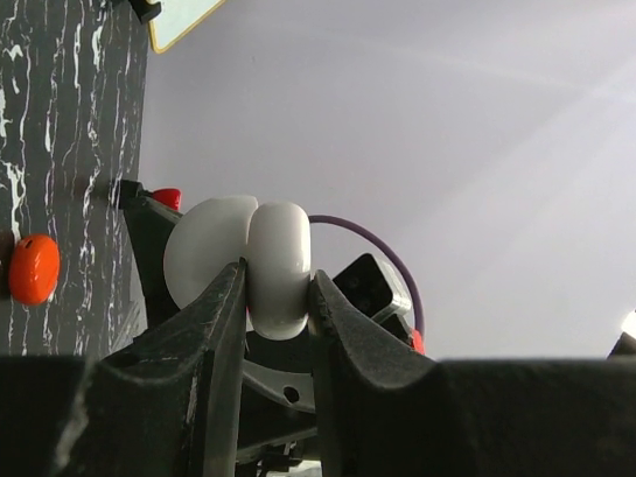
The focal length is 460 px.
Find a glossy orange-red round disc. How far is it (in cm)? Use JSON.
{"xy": [35, 264], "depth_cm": 30.7}
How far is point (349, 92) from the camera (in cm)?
72.9
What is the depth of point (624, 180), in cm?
78.4
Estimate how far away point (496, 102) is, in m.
0.741
